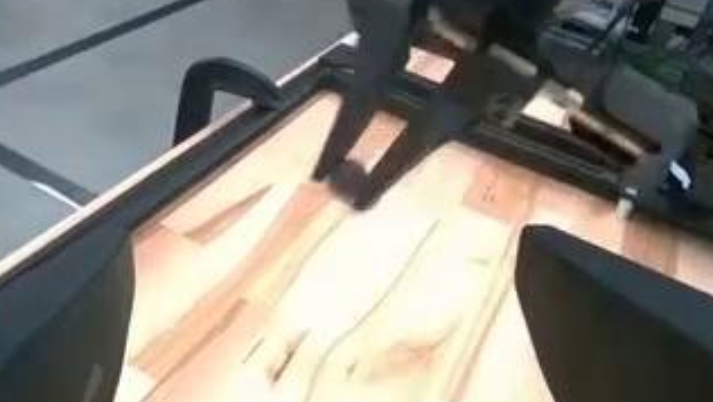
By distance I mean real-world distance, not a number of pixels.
the spot at (490, 328) / the spot at (303, 156) distance: 22.6 centimeters
which nearer the spot at (289, 175) or the spot at (305, 95): the spot at (289, 175)
farther one between the spot at (490, 328) and the spot at (34, 3): the spot at (34, 3)
the spot at (303, 156) distance from viewpoint: 65.2 centimeters
real distance the spot at (129, 28) to the spot at (62, 129): 81.6 centimeters
distance to the spot at (129, 28) minus distance to the spot at (62, 129): 66.6 centimeters
